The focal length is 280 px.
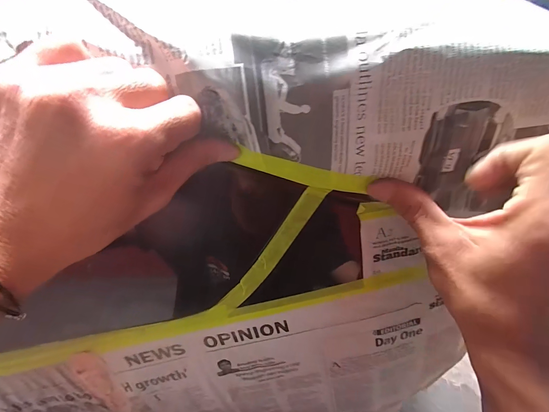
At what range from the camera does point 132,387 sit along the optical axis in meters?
0.323

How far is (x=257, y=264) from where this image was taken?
26.2 cm

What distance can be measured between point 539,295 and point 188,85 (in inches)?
10.00

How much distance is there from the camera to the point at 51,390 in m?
0.327

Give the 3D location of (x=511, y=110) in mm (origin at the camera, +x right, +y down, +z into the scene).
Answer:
(165, -67, 199)

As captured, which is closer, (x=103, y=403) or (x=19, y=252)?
(x=19, y=252)

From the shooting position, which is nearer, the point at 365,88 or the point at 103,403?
the point at 365,88

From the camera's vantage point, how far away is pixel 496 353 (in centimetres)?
18.5

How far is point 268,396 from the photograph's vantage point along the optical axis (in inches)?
13.95

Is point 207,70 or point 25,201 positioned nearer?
point 25,201

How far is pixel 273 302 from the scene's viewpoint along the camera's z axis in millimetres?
287

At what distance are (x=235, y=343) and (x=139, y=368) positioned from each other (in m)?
0.113

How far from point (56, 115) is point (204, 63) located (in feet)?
0.283

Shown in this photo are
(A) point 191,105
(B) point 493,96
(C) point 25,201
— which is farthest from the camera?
(B) point 493,96

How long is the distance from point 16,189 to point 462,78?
26.2 centimetres

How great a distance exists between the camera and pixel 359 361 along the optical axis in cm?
33.2

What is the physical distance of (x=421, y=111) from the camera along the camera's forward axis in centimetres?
19.4

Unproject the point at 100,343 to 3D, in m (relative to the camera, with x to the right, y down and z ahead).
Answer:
(-0.181, 0.144, 0.294)

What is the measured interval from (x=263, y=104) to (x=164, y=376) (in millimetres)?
316

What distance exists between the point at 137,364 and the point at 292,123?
307 mm

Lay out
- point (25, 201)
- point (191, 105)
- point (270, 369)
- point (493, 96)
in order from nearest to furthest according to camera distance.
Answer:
point (25, 201)
point (191, 105)
point (493, 96)
point (270, 369)

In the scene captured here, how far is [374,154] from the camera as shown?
8.12 inches

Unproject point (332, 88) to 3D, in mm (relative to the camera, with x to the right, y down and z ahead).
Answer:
(37, -75, 181)
